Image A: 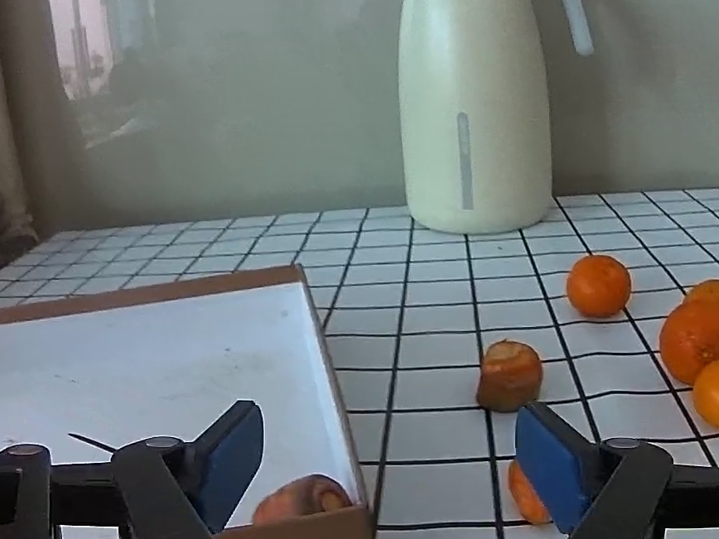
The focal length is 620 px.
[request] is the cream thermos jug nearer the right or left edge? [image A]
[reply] right
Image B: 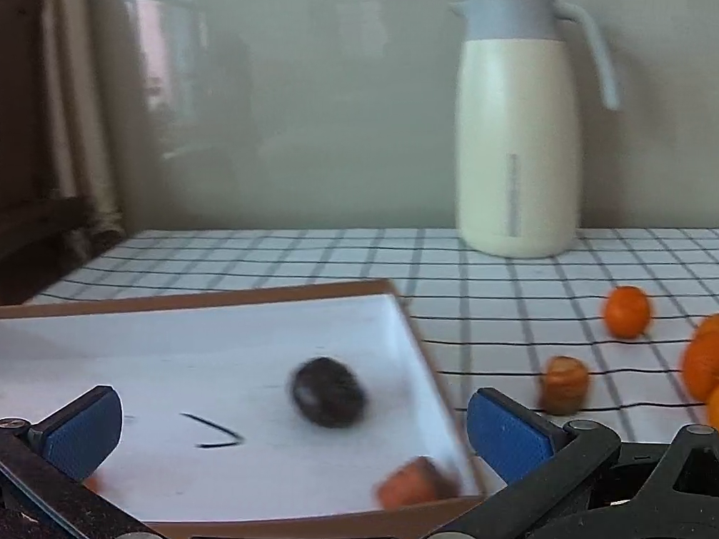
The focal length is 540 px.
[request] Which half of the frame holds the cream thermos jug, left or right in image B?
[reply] right
